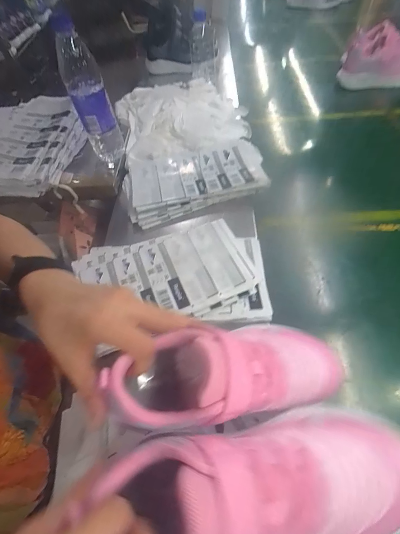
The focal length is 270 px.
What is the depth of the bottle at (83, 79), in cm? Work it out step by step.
Opposite edges: (53, 11), (117, 166)
Real span across the view ≈ 31.4 cm
Apparent span = √((117 − 53)² + (166 − 11)²) = 168 px
Distance = focal length × real span ÷ apparent span = 270 × 31.4 ÷ 168 = 50.5 cm
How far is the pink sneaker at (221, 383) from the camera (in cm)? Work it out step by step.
Opposite edges: (100, 388), (340, 362)
Real span across the view ≈ 21.2 cm
Apparent span = √((340 − 100)² + (388 − 362)²) = 241 px
Distance = focal length × real span ÷ apparent span = 270 × 21.2 ÷ 241 = 23.8 cm
